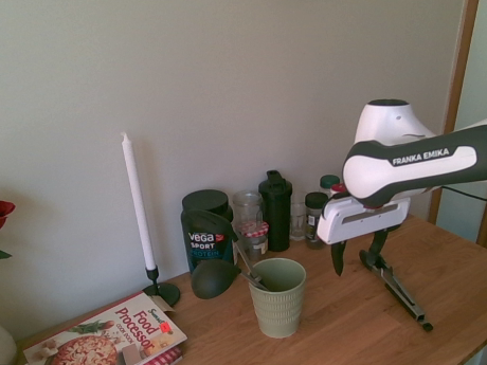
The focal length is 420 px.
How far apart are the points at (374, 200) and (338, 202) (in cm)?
15.0
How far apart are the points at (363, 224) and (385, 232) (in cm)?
8.1
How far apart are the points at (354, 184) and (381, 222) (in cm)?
22.7
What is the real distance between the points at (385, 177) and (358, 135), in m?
0.16
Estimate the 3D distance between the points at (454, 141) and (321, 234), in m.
0.33
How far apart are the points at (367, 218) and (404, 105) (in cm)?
21.7
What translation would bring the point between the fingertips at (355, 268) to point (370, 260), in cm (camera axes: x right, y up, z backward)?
3.4, 1.5, -1.5
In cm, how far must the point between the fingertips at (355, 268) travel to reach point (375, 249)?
5.8
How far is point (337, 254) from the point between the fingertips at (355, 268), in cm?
7.9
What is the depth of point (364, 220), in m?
0.79
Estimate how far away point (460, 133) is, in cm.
48.8
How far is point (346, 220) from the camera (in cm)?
76.9
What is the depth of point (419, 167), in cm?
53.3
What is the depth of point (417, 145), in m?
0.53
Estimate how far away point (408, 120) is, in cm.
65.8
